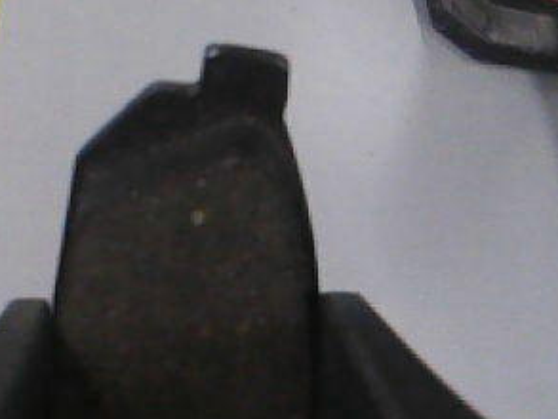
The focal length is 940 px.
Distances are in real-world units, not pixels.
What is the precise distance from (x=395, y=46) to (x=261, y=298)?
161.0cm

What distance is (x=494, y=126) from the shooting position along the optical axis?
166.9cm

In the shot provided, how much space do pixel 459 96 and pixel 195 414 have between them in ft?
5.249

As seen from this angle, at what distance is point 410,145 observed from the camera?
158.0 centimetres

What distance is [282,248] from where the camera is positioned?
0.453 feet

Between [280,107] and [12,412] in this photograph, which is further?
[280,107]

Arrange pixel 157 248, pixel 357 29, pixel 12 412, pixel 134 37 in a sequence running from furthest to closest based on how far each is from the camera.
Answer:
pixel 357 29, pixel 134 37, pixel 157 248, pixel 12 412

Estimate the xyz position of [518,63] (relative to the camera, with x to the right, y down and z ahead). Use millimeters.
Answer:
(438, -270, 1760)

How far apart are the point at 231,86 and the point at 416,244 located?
134.7 cm

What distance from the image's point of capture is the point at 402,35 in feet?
5.667

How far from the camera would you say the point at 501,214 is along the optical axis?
1.563 m

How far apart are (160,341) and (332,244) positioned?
1.284 meters

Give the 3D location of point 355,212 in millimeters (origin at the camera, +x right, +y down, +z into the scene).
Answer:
(116, 3, 1465)

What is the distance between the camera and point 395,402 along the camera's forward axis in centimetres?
10.9

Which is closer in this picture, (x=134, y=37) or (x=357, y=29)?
(x=134, y=37)

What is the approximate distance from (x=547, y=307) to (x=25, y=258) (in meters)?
0.784

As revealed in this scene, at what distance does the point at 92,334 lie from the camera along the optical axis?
0.442 feet

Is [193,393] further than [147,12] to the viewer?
No

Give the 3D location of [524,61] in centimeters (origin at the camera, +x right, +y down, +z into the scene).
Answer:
(44.7, -27.3, 175.6)

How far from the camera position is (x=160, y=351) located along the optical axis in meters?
0.136

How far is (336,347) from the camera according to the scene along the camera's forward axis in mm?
128

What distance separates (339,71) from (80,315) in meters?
1.517

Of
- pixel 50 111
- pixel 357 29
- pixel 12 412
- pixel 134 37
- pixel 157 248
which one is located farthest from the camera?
pixel 357 29
